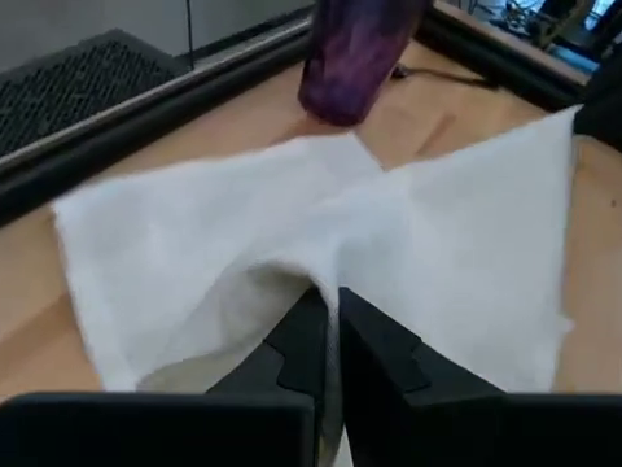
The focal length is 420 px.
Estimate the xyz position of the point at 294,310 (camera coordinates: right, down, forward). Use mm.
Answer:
(-4, 17, 90)

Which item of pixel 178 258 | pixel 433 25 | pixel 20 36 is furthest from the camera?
pixel 20 36

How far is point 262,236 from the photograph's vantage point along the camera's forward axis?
0.826 ft

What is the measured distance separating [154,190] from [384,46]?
0.193 m

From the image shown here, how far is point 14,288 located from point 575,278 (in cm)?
35.5

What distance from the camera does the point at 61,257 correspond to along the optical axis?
0.675 ft

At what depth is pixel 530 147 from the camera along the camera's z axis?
0.608 feet

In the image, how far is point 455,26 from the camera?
1.751ft

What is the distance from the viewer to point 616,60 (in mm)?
178

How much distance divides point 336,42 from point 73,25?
6.729 feet

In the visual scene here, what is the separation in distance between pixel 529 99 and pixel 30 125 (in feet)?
2.083

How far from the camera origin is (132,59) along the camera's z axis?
71.2 cm

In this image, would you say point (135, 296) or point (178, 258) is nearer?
point (135, 296)

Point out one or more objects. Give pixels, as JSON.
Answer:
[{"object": "napkin", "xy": [310, 265]}]

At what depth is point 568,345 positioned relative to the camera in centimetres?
26.9

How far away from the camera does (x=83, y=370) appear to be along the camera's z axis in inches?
6.93

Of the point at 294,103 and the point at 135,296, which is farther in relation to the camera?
the point at 294,103

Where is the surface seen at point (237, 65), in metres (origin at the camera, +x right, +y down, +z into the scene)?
(-0.060, -0.136, 0.339)
